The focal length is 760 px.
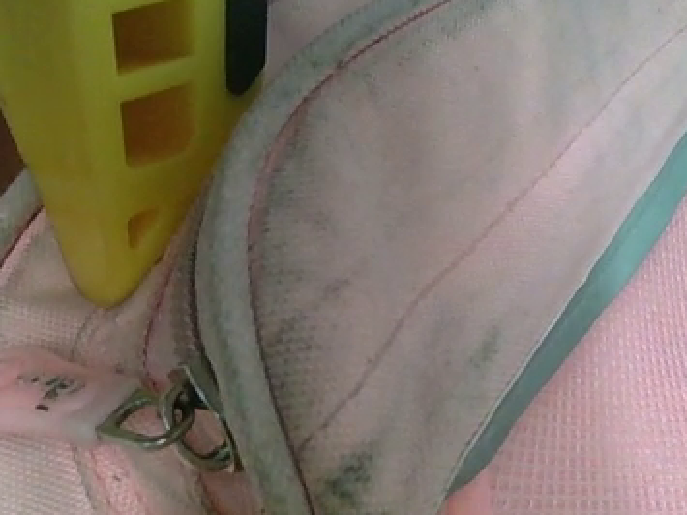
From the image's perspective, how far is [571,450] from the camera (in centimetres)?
10.3

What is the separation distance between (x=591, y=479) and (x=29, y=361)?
0.076 meters

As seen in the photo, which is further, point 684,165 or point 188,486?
point 684,165

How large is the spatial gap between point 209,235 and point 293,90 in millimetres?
22

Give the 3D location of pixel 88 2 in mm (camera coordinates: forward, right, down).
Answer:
(80, -27, -27)

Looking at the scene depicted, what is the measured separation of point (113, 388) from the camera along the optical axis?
0.302 ft

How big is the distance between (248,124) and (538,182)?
0.045 meters

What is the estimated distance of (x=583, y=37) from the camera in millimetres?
128

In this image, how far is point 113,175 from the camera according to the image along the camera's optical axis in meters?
0.093

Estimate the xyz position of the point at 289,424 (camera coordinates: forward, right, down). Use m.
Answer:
(0.073, -0.005, 0.016)

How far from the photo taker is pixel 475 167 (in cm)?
10.3

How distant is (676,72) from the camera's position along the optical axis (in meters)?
0.141

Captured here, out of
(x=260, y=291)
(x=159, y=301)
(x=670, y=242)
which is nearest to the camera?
(x=260, y=291)

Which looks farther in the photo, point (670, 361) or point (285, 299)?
point (670, 361)

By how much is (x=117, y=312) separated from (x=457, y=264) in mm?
47

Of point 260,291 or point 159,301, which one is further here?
point 159,301

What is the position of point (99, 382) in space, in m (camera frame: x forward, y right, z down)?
(0.093, -0.030, 0.015)

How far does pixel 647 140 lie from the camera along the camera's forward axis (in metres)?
0.128

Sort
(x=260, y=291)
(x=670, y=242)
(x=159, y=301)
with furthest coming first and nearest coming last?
(x=670, y=242) → (x=159, y=301) → (x=260, y=291)

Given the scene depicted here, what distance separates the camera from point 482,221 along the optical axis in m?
0.101

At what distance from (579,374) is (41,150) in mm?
79

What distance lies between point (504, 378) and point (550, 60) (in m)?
0.055

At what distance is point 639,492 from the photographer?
105 mm
